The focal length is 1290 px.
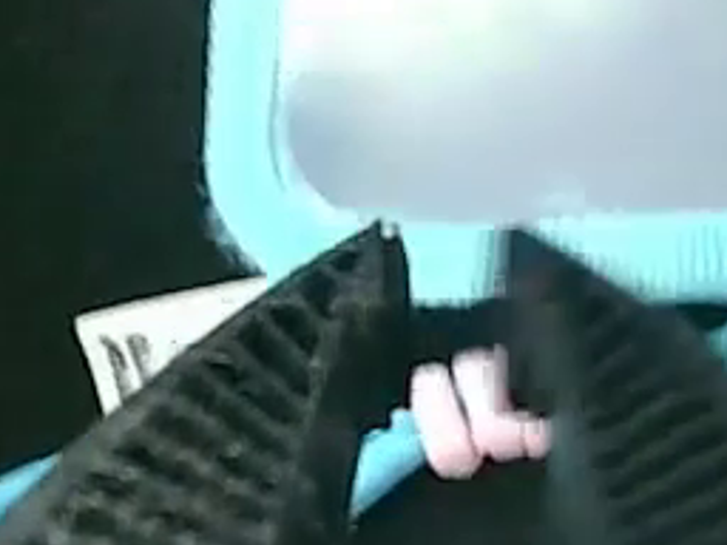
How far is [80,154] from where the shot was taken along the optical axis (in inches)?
8.13

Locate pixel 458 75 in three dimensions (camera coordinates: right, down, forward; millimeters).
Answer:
(14, -30, 192)

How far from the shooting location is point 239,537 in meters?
0.096

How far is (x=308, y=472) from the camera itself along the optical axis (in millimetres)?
104

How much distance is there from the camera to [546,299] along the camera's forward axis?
123mm

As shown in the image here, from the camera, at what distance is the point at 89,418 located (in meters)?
0.197

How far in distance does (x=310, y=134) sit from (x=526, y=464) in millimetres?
58

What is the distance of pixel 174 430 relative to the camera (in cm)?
10.6

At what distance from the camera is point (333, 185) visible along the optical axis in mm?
192

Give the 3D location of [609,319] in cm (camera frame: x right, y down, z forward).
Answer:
(2.3, 0.4, 11.9)

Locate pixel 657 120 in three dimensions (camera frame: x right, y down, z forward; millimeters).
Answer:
(43, -22, 185)

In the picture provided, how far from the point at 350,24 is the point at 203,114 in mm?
27

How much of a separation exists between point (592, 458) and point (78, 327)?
4.51 inches

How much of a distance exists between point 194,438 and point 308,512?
10mm

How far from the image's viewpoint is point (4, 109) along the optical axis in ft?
0.693

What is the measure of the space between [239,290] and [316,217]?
22 mm

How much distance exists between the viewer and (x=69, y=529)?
9.7 cm
